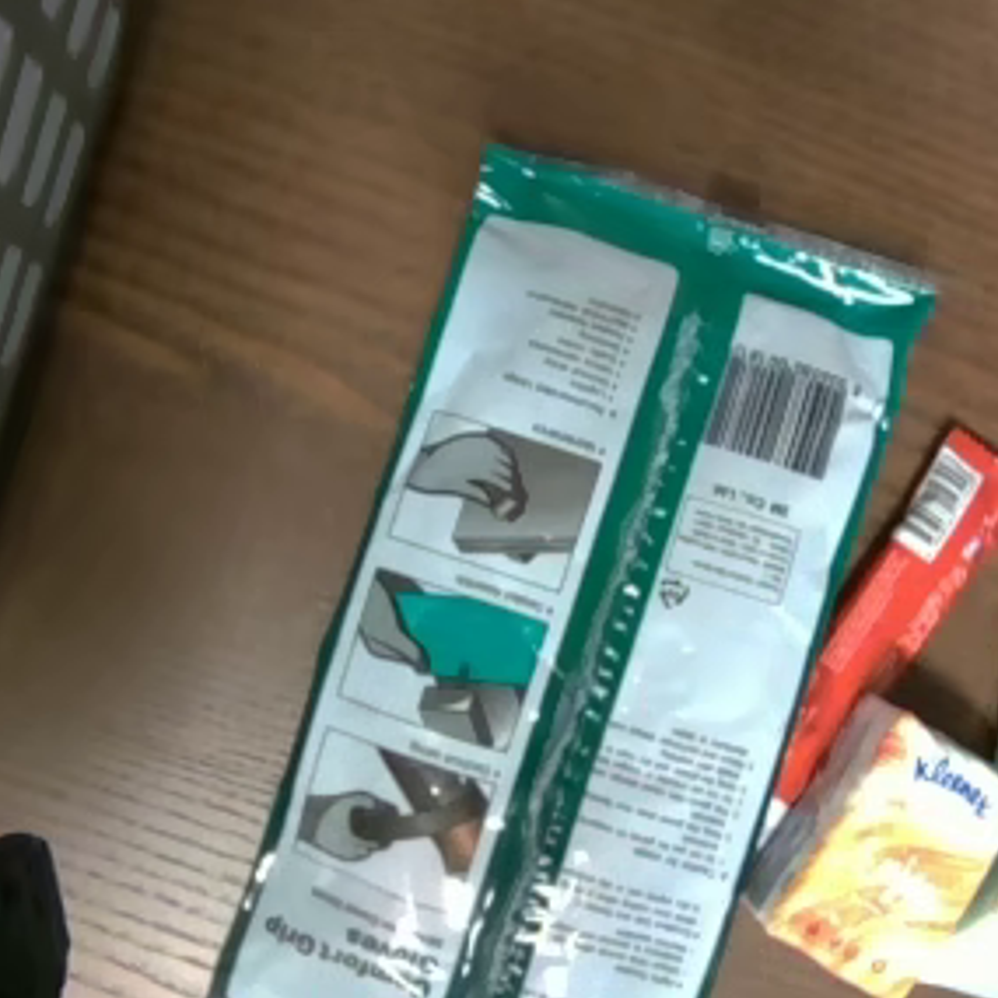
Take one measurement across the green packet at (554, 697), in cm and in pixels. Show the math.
Real size ≈ 13.1 cm
Opposite edges: (335, 626), (774, 769)
Apparent size = √((774 − 335)² + (769 − 626)²) = 462 px
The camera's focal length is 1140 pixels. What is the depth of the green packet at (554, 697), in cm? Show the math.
Depth = focal length × real size ÷ apparent size = 1140 × 13.1 ÷ 462 = 32.3 cm
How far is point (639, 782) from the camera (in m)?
0.321
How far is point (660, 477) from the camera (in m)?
0.324
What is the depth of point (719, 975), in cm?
34.5
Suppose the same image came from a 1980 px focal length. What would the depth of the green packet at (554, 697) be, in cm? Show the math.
Depth = focal length × real size ÷ apparent size = 1980 × 13.1 ÷ 462 = 56.1 cm
